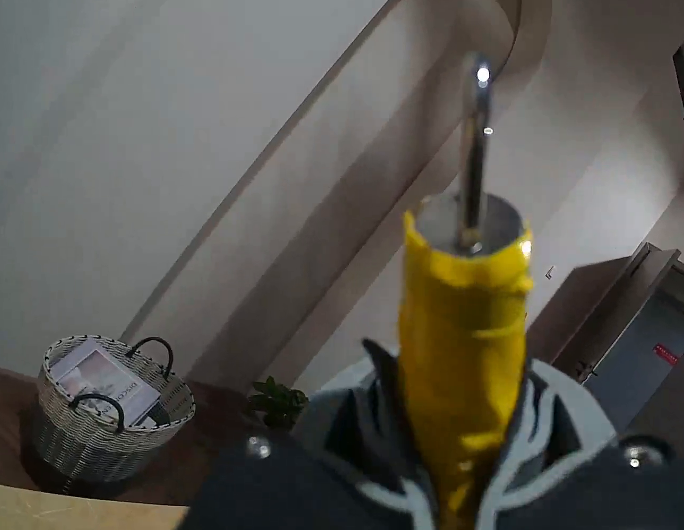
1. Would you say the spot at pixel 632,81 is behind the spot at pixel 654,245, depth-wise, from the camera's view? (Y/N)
N
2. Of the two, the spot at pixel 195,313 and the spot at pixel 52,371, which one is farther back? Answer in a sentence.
It's the spot at pixel 195,313.
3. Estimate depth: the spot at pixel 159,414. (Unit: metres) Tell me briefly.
Depth: 1.45 meters.
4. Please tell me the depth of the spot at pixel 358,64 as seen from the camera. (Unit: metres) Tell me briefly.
1.84 meters or so.
